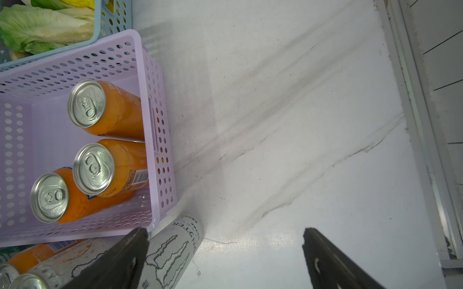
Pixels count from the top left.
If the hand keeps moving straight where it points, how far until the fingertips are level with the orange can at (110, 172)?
8.3 cm.
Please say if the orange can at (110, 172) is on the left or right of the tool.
Left.
